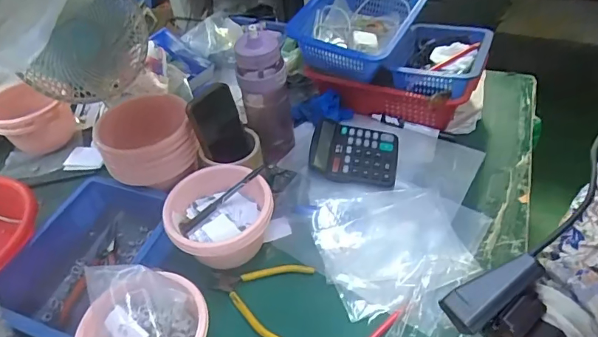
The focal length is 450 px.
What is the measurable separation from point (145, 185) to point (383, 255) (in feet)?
1.278

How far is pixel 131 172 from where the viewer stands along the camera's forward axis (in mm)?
706

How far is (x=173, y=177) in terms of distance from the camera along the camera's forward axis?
2.422 ft

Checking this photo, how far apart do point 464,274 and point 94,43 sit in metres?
0.673

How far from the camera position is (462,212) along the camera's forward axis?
2.362ft

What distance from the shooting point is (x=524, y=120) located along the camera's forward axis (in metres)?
0.888

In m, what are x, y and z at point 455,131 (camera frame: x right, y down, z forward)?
(0.298, -0.071, 0.861)

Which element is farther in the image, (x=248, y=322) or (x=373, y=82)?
(x=373, y=82)

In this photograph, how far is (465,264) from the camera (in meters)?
0.634

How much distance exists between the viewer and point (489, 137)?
84.9 cm

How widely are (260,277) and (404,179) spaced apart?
29.8 cm

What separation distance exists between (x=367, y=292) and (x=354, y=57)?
1.326 ft

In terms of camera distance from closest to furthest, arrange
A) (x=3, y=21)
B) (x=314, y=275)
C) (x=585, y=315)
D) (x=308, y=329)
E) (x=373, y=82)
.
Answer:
1. (x=3, y=21)
2. (x=585, y=315)
3. (x=308, y=329)
4. (x=314, y=275)
5. (x=373, y=82)

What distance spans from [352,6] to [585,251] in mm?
793

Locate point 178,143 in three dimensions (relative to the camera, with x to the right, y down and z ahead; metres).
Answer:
(-0.189, -0.040, 0.711)

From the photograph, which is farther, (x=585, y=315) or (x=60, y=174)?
(x=60, y=174)

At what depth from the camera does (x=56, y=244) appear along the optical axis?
27.48 inches

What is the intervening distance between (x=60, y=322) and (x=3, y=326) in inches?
3.60

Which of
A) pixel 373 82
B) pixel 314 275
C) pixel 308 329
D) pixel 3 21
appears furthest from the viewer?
pixel 373 82

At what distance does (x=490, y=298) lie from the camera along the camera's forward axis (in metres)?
0.308

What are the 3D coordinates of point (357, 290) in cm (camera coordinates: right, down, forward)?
(8.2, 17.0, 63.1)

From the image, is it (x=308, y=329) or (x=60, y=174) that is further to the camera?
(x=60, y=174)

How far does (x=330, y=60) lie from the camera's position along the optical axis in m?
0.833
